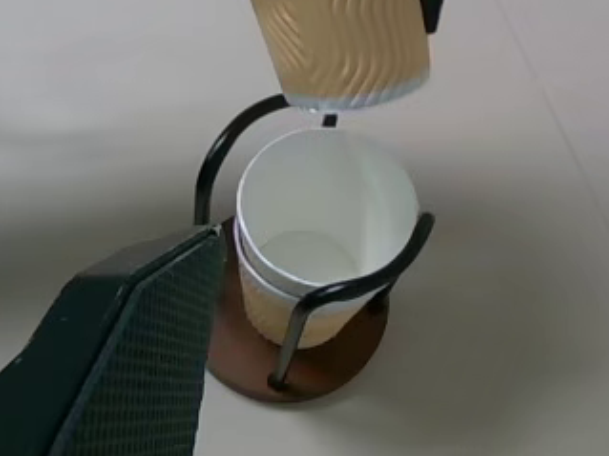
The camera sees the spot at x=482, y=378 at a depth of 39.1 centimeters.
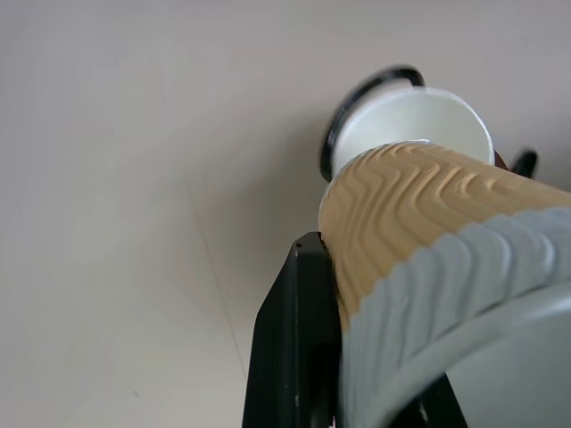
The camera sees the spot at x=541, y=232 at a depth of 6.3 centimeters.
